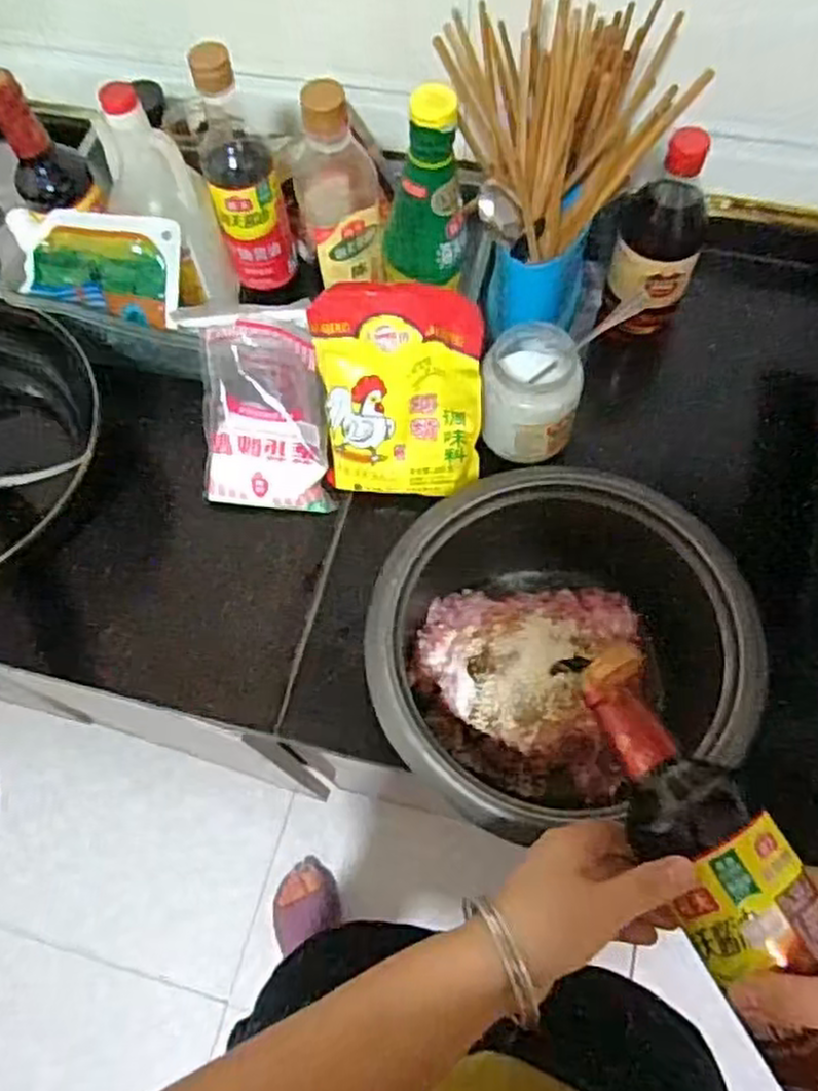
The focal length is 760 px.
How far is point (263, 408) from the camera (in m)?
0.630
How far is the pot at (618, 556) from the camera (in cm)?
56.4
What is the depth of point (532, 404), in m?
0.604
